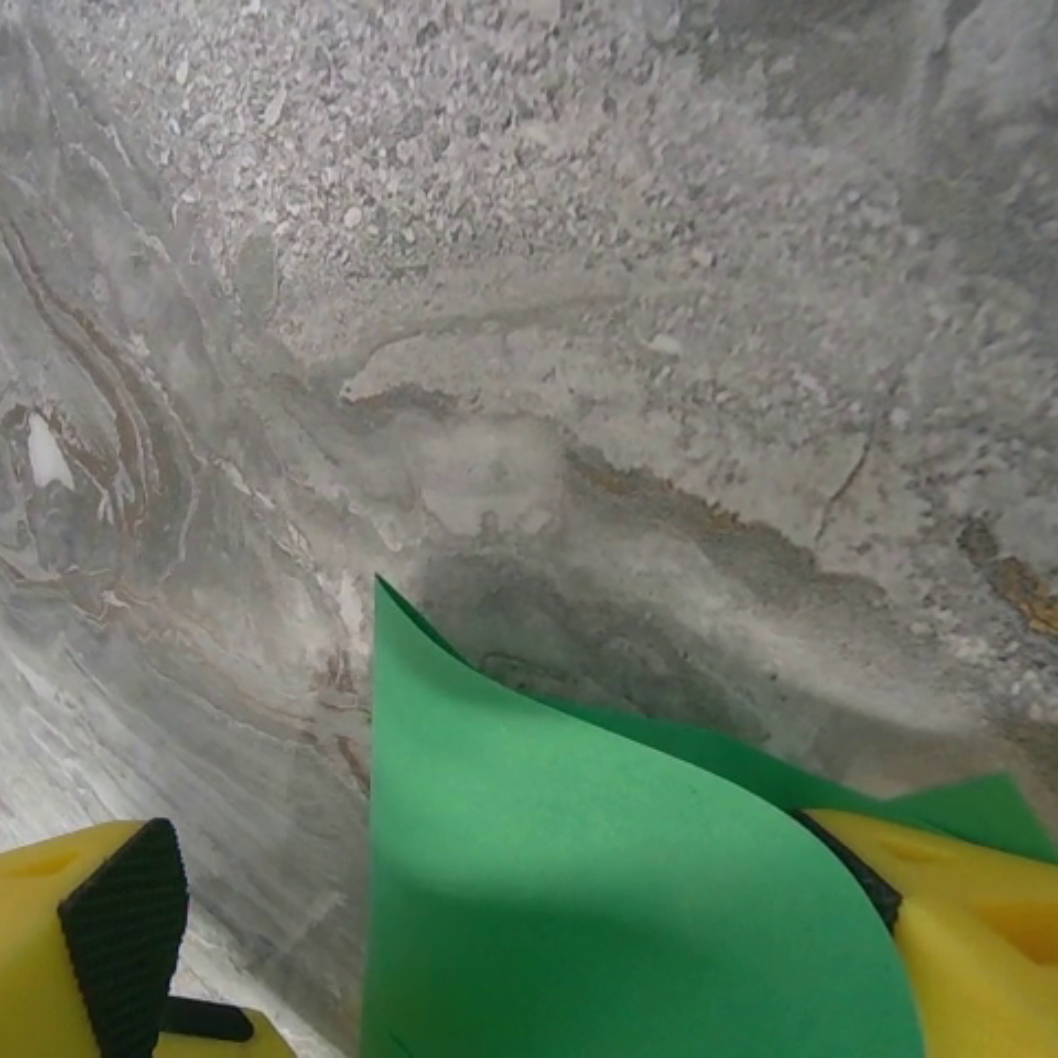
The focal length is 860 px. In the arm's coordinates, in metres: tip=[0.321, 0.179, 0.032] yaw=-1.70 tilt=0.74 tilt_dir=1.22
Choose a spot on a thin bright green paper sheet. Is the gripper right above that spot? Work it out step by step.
Thin bright green paper sheet: pixel (596, 882)
Going straight down, the gripper lands at: (593, 771)
Offset right in the picture ~ 0.000 m
Offset up in the picture ~ -0.017 m
Picture right, in the arm's axes = (cos(yaw), sin(yaw)) = (cos(-1.70), sin(-1.70)) = (-0.129, -0.992)
Picture up, in the arm's axes = (-sin(yaw), cos(yaw)) = (0.992, -0.129)
Move = offset right * picture right + offset up * picture up = 0.000 * (-0.129, -0.992) + (-0.017) * (0.992, -0.129) = (-0.017, 0.002) m
Target = tip + move = (0.321, 0.179) + (-0.017, 0.002) = (0.304, 0.181) m
Length of the move = sqrt((-0.017)**2 + 0.002**2) = 0.017 m
Lined up (within 0.02 m)? 0.017 < 0.02, so yes
